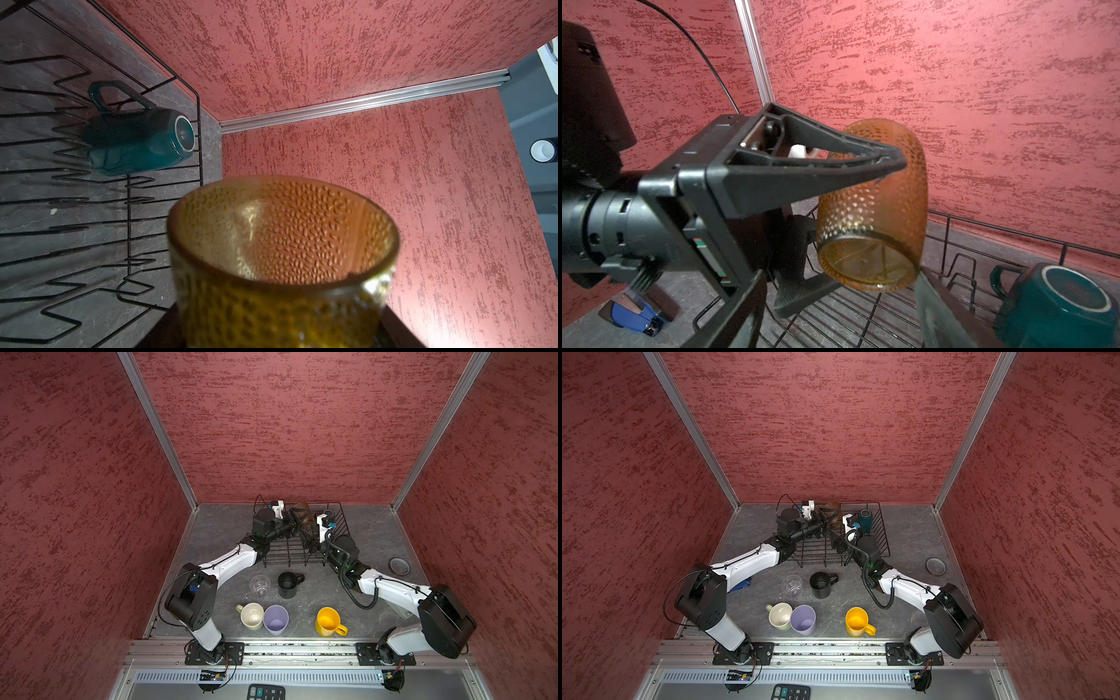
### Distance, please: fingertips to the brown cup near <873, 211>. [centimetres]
About 3.8cm.

